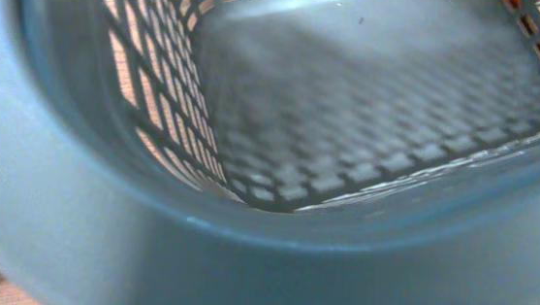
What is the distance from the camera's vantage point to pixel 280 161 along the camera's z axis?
0.985ft

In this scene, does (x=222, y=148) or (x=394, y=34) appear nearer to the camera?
(x=222, y=148)

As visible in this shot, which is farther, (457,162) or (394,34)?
(394,34)

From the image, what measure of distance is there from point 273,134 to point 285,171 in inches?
1.51

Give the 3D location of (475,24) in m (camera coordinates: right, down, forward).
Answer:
(0.237, -0.147, 0.359)

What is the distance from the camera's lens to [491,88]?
1.102 ft

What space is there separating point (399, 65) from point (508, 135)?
13.0 centimetres

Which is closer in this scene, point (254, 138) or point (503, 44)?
point (254, 138)

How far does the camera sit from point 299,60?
33.4 centimetres

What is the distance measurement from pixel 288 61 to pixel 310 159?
0.109 m

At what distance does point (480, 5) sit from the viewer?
367 mm

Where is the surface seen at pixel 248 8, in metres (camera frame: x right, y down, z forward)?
(-0.024, -0.160, 0.344)

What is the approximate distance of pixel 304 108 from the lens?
318 millimetres

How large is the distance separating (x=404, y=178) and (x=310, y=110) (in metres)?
0.111

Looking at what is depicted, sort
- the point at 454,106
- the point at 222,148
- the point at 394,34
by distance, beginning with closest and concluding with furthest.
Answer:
the point at 222,148, the point at 454,106, the point at 394,34

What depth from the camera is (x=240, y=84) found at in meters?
0.322

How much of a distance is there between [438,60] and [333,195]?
19.6 cm

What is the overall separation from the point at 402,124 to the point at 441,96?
0.057 meters

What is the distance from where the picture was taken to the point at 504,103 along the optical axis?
0.331 meters

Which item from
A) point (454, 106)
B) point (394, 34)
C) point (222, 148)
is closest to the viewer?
point (222, 148)

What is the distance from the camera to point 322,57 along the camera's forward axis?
1.106ft

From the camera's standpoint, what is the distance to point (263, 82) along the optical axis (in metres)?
0.324

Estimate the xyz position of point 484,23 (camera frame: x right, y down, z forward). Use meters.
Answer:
(0.248, -0.149, 0.360)
